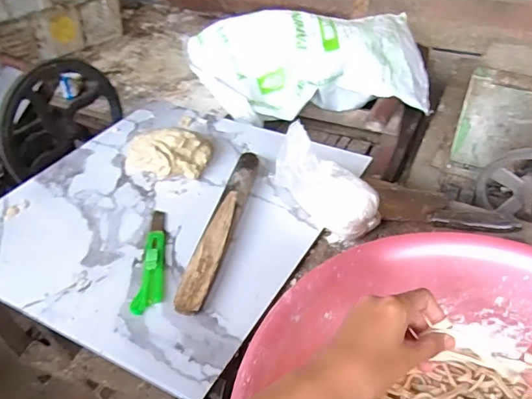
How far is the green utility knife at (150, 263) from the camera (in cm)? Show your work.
Opposite edges: (163, 212), (137, 315)
True size across the view ≈ 14.8 cm
Size in the image = √((163 − 137)² + (315 − 212)²) = 106 px
Focal length ≈ 460 px
Depth = focal length × true size ÷ size in the image = 460 × 14.8 ÷ 106 = 64.2 cm
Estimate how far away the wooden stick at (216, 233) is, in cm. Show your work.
Opposite edges: (254, 154), (182, 313)
True size across the view ≈ 24.9 cm
Size in the image = √((254 − 182)² + (313 − 154)²) = 175 px
Depth = focal length × true size ÷ size in the image = 460 × 24.9 ÷ 175 = 65.5 cm
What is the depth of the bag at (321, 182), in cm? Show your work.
Opposite edges: (284, 135), (376, 226)
True size across the view ≈ 18.8 cm
Size in the image = √((376 − 284)² + (226 − 135)²) = 129 px
Depth = focal length × true size ÷ size in the image = 460 × 18.8 ÷ 129 = 67.0 cm
